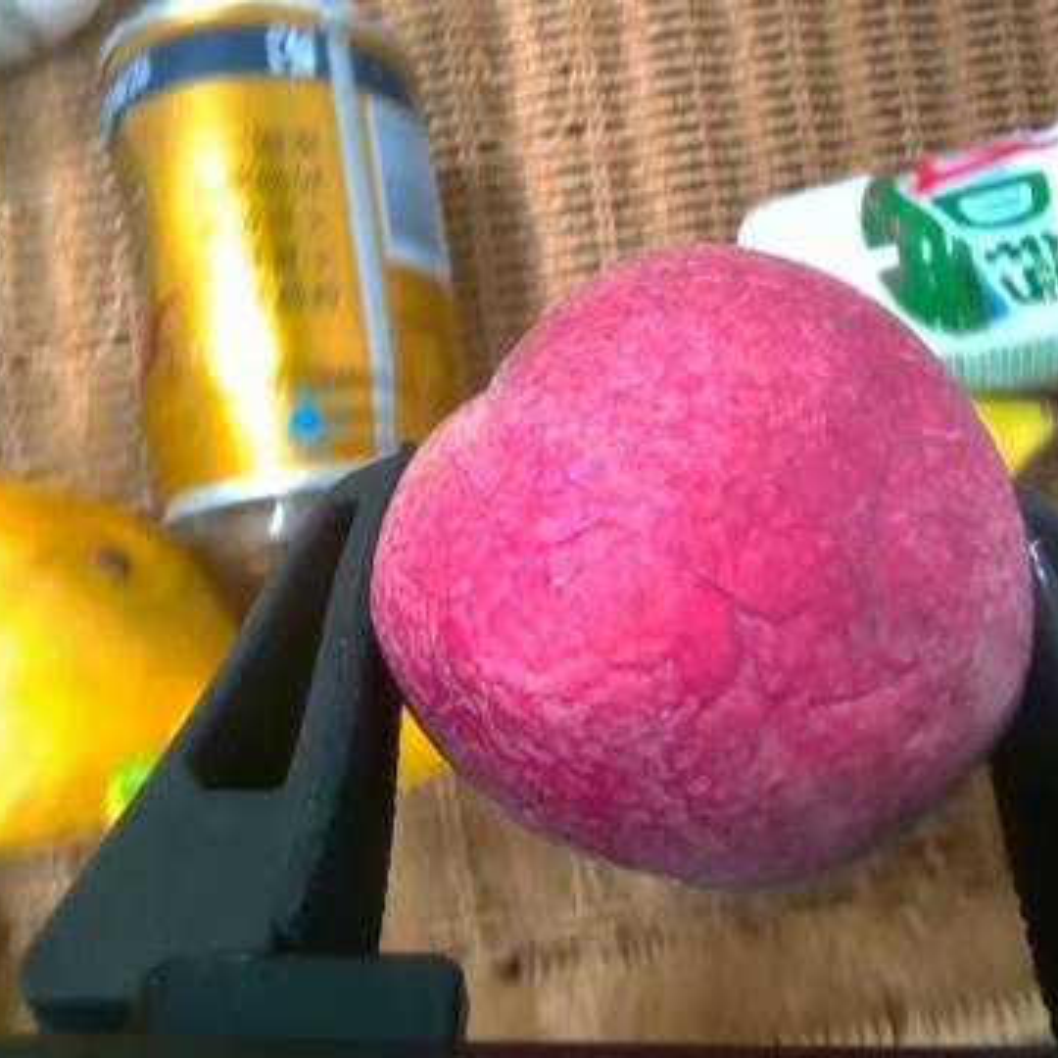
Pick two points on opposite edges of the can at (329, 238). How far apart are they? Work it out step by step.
Actual size ~ 5.6 cm
Endpoints: (138, 264), (441, 224)
Size in the image = sqrt((441 - 138)**2 + (264 - 224)**2) = 306 px
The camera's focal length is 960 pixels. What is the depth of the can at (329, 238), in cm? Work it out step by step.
Distance from the camera = focal length * actual size / size in the image = 960 * 5.6 / 306 = 17.6 cm
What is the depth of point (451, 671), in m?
0.087
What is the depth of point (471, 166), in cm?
24.3
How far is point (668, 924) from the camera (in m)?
0.222
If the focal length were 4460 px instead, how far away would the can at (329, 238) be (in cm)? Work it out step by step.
Distance from the camera = focal length * actual size / size in the image = 4460 * 5.6 / 306 = 81.6 cm
